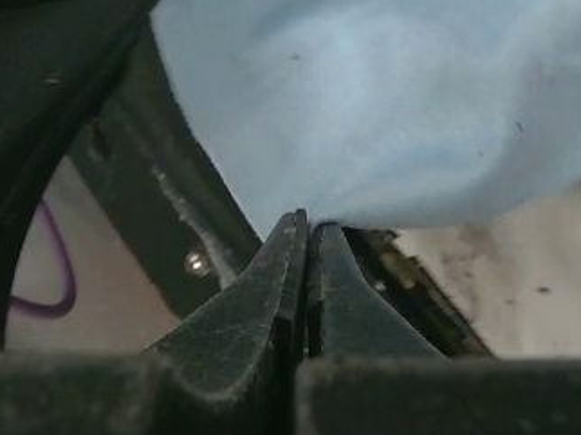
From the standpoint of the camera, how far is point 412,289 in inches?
9.02

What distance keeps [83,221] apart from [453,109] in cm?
27.0

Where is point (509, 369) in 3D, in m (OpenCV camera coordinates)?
(0.010, 0.007, 0.033)

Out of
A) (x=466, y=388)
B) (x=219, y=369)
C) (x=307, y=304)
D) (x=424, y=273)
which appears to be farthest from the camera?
(x=424, y=273)

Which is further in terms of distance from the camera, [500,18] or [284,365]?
[500,18]

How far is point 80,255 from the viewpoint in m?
0.40

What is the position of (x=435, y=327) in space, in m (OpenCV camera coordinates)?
(0.046, 0.034, 0.225)

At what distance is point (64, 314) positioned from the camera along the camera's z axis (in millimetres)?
447

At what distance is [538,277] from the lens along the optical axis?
186mm

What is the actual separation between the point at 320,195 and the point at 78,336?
0.32 metres

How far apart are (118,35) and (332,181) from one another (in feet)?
0.19

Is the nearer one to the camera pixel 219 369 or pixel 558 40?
pixel 219 369

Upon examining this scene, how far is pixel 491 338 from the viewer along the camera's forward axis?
0.21m

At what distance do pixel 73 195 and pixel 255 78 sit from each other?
0.779 feet

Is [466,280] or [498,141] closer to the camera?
[498,141]

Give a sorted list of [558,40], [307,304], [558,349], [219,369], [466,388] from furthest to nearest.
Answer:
1. [558,349]
2. [558,40]
3. [307,304]
4. [219,369]
5. [466,388]

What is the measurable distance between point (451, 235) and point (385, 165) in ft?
0.17

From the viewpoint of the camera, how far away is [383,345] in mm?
83

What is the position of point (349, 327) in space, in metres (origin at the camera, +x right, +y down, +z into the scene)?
(0.007, 0.014, 0.090)

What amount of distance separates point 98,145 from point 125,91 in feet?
0.12

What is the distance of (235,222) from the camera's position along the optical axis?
283 millimetres

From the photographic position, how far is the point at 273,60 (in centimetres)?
17.0

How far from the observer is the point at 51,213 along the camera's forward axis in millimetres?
413
